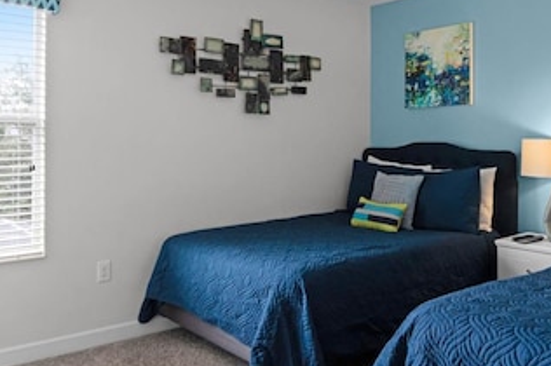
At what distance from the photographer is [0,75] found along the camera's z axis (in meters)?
3.12

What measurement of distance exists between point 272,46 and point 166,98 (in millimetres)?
923

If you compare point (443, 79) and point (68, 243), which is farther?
point (443, 79)

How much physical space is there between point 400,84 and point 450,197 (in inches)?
48.4

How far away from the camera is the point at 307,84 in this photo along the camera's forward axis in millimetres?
4352

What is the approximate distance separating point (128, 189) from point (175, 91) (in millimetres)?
678

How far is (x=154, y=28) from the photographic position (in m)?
3.59

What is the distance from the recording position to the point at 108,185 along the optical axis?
11.5 ft

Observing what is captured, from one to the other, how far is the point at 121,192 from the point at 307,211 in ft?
4.92

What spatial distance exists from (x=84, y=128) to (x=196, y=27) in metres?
0.98

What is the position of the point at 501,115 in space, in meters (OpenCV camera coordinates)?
(1.50, -0.45, 3.84)

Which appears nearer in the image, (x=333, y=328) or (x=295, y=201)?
(x=333, y=328)

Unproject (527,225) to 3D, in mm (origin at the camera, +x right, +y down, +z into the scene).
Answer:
(1613, 268, 3749)

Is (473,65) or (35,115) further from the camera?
(473,65)

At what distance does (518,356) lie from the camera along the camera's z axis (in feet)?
5.71

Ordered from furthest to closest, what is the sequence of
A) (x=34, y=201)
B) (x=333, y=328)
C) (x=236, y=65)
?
1. (x=236, y=65)
2. (x=34, y=201)
3. (x=333, y=328)

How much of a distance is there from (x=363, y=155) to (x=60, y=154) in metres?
2.34

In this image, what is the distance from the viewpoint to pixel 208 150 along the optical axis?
3.89m

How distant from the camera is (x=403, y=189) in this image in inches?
148

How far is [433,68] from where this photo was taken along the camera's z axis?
13.8 ft

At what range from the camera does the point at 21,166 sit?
3.22 meters

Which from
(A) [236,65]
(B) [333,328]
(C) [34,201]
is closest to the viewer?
(B) [333,328]

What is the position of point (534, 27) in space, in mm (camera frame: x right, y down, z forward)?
(1629, -984, 3601)
